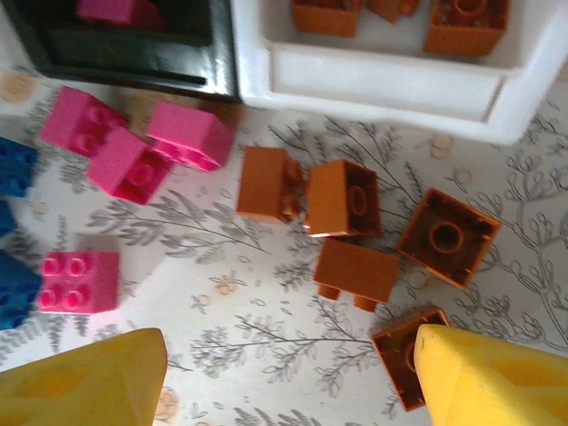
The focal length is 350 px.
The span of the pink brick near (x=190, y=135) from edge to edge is 1 inch.
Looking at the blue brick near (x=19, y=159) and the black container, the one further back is the blue brick.
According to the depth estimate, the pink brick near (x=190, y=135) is 6 inches from the camera.
